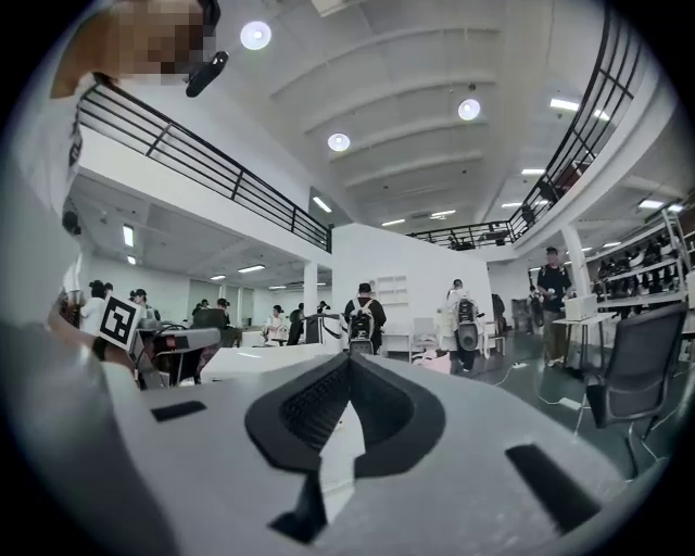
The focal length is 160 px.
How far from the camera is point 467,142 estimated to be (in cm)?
382.2

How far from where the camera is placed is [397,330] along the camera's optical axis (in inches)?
142.81

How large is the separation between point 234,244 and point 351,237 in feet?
10.172

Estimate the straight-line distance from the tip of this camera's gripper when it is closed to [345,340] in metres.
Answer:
3.824

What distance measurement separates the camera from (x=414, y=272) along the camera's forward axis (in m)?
3.773

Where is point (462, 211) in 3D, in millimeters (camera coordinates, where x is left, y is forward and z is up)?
(-5732, 7053, 3122)

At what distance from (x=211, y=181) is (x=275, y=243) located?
1.620 meters

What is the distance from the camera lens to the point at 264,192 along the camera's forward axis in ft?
9.841

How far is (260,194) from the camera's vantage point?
3053mm

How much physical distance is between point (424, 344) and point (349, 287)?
7.711ft

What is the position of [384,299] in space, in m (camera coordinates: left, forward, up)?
(-0.876, 3.888, -0.639)

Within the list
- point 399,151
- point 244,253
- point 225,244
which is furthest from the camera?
point 399,151

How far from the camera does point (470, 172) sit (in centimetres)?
486.7

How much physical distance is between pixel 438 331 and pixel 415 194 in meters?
5.817

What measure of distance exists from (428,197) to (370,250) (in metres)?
4.615

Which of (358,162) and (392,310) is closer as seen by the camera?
(392,310)

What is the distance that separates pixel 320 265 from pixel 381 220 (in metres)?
5.396

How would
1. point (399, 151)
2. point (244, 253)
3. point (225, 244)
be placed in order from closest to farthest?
point (225, 244)
point (244, 253)
point (399, 151)

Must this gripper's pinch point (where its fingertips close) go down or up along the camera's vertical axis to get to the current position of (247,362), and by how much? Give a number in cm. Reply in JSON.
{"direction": "down", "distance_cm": 20.9}

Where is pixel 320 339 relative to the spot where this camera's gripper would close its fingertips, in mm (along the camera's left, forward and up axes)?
(544, 2973, -1263)

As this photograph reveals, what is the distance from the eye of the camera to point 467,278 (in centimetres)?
327.9

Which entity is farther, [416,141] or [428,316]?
[416,141]

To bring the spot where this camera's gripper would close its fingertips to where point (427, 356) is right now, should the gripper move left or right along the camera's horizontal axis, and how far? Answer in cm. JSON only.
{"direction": "right", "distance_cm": 27.3}

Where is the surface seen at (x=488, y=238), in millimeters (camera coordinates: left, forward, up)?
(-4808, 4598, 1190)

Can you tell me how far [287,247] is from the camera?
3.336 m

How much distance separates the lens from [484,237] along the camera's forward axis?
4.677 meters
